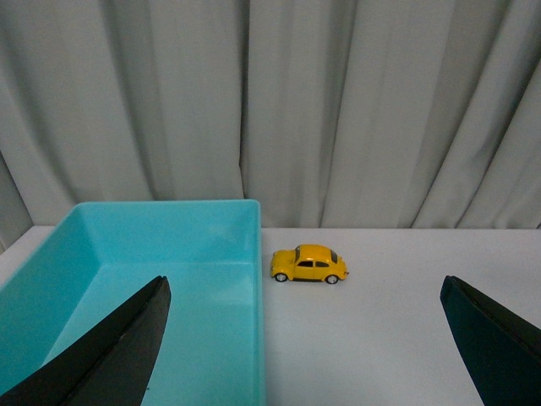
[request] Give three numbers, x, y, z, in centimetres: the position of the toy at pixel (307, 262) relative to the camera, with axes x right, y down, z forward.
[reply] (4.9, 7.2, 44.6)
